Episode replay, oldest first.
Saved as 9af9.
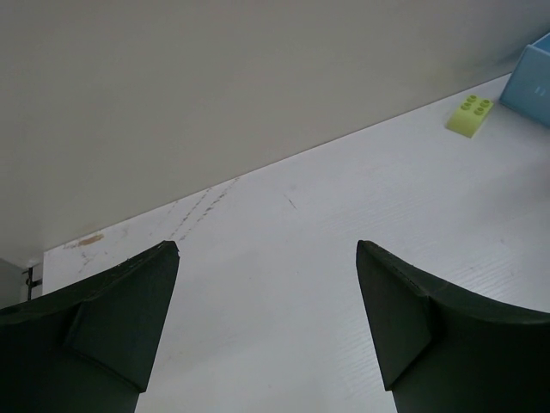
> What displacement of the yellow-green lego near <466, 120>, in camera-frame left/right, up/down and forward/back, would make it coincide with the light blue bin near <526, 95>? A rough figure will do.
right 7 cm, up 3 cm, back 0 cm
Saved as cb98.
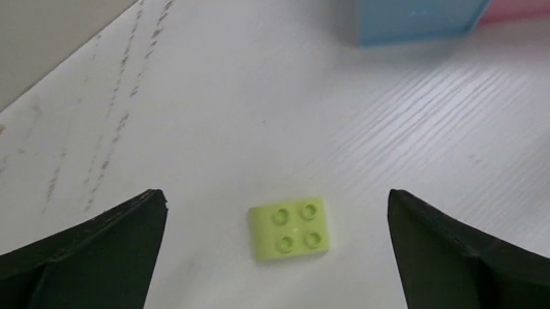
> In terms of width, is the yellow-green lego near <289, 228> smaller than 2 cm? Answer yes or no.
no
